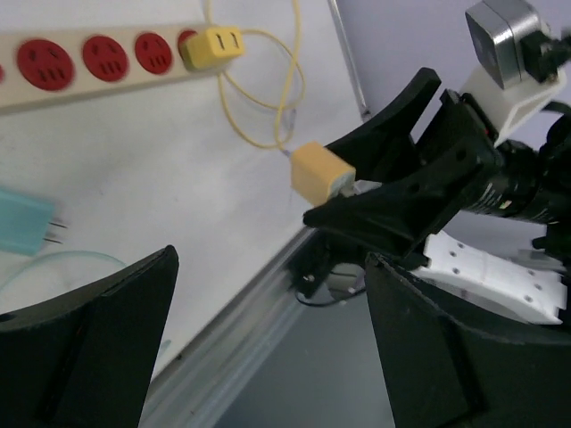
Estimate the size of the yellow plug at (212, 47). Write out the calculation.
Physical size: about 5.8 cm
Endpoints: (184, 60), (241, 34)
Size in the image = sqrt((241 - 184)^2 + (60 - 34)^2) = 63 px
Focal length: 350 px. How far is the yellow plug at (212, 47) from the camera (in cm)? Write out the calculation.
Distance = focal length * physical size / size in the image = 350 * 5.8 / 63 = 32.2 cm
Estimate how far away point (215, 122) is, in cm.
39.7
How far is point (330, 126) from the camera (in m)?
0.56
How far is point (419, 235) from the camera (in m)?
0.23
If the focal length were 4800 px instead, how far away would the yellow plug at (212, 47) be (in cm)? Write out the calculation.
Distance = focal length * physical size / size in the image = 4800 * 5.8 / 63 = 441.9 cm
